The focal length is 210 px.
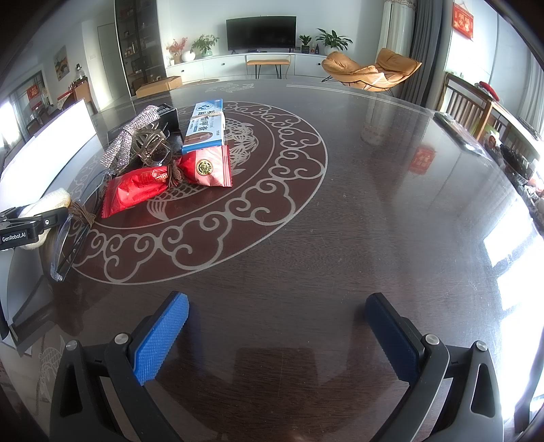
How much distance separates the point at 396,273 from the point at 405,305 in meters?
0.022

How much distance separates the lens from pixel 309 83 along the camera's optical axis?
38.5cm

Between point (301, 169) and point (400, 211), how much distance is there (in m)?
0.093

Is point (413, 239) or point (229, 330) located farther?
point (413, 239)

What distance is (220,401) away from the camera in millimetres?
77

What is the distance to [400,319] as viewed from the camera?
7.5 centimetres

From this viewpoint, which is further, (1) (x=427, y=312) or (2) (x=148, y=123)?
(2) (x=148, y=123)

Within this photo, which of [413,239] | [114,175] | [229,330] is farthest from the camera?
[114,175]

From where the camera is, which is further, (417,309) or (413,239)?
(413,239)

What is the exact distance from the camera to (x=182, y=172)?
5.98 inches

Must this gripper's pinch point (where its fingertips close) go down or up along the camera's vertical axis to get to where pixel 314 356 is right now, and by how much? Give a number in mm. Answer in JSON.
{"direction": "down", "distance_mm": 26}

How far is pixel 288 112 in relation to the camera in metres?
0.259

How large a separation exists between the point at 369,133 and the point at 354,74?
1536 millimetres

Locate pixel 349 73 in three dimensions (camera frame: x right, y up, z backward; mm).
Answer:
(589, 1284, -1230)

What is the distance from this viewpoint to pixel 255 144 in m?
0.203

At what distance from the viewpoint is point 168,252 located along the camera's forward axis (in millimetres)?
128

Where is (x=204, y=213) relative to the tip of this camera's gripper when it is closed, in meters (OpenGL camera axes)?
(-0.053, 0.052, -0.018)

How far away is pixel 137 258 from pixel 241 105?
0.274m

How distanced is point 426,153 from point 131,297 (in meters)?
0.356

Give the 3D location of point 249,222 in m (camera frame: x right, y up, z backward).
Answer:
(-0.018, 0.008, -0.142)

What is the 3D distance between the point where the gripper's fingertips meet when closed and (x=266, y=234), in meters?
0.038

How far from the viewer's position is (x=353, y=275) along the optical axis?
118mm

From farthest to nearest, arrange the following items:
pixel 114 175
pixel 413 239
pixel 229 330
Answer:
1. pixel 114 175
2. pixel 413 239
3. pixel 229 330

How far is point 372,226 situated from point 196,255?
123 millimetres

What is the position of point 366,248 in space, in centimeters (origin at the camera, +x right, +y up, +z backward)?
(6.1, -0.9, -13.0)

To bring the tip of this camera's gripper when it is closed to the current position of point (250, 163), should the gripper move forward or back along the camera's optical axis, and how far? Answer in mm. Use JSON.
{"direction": "forward", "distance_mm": 53}

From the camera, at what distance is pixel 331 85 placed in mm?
388
